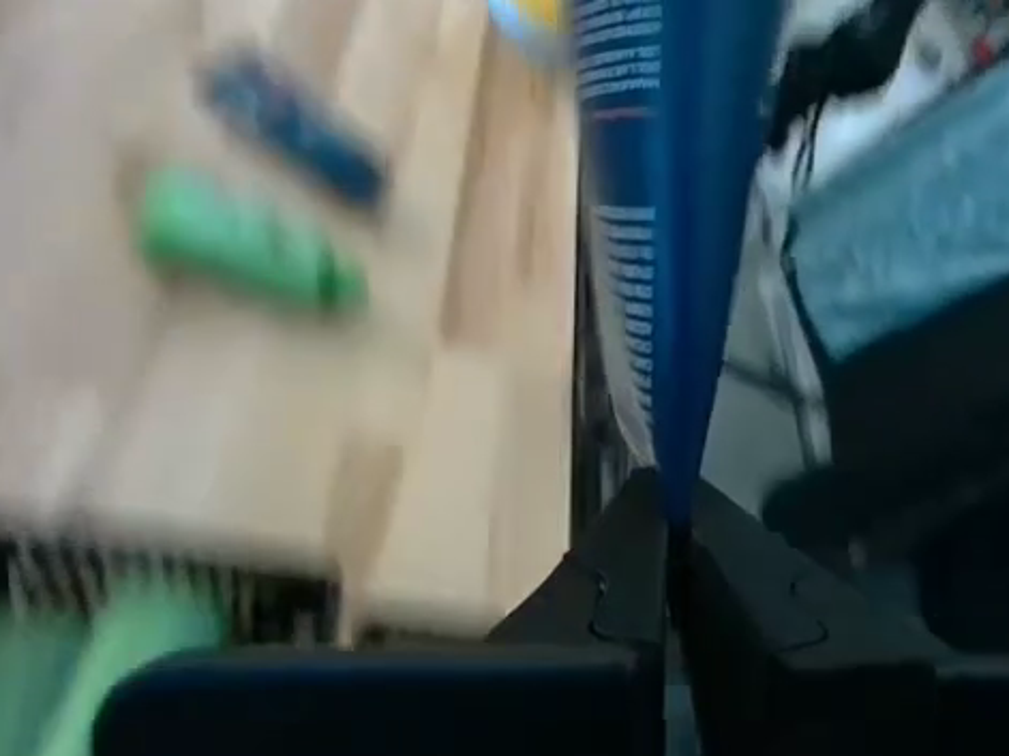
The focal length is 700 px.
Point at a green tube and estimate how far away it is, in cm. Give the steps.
Location: (217, 234)
Endpoints: (143, 208), (360, 272)
Apparent span = sqrt((360 - 143)**2 + (272 - 208)**2) = 226 px
True span ~ 11.1 cm
Distance from the camera = focal length * true span / apparent span = 700 * 11.1 / 226 = 34.4 cm
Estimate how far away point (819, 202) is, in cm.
263.5
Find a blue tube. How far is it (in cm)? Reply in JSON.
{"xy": [673, 54], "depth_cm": 8.3}
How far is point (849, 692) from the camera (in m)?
0.04
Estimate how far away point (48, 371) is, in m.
0.27
